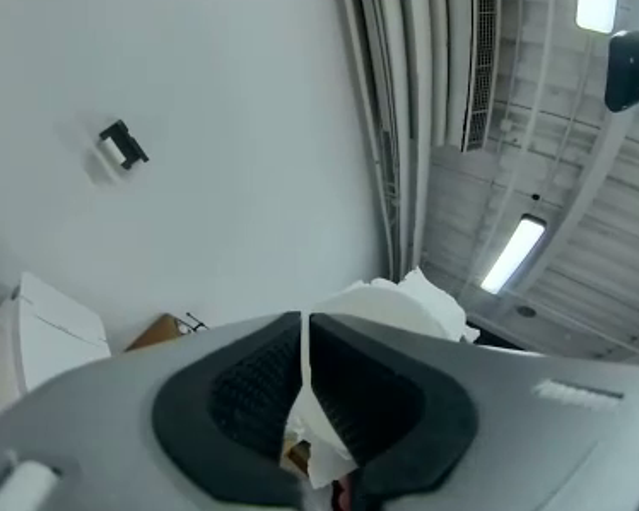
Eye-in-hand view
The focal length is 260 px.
What is the distance between the camera and the spot at pixel (142, 106), in m? No need to be exact. Use a full sentence. Along the camera's viewing axis, the spot at pixel (142, 106) is 0.8 metres out.
closest to cam between the spot at pixel (422, 248) and the spot at pixel (404, 53)? Use a full sentence. In the depth comparison of the spot at pixel (422, 248) and the spot at pixel (404, 53), the closer one is the spot at pixel (404, 53).
Which one's nearer, the spot at pixel (487, 158) or the spot at pixel (445, 91)? Use a full sentence. Measured from the camera, the closer of the spot at pixel (487, 158) and the spot at pixel (445, 91) is the spot at pixel (445, 91).
How far away from the viewer does the spot at pixel (407, 122) sit, in m? No need to be exact. Use a full sentence. As far as I can tell, the spot at pixel (407, 122) is 1.7 metres from the camera.
Is the spot at pixel (525, 99) less than 0.5 metres out from the lens? (yes/no) No.
